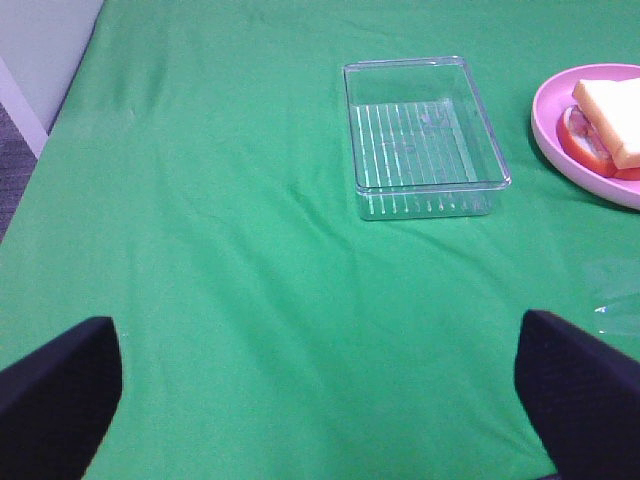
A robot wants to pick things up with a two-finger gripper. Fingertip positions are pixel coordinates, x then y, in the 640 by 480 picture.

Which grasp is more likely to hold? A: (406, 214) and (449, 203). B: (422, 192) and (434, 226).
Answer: B

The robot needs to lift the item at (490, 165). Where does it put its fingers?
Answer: [[451, 130], [495, 127]]

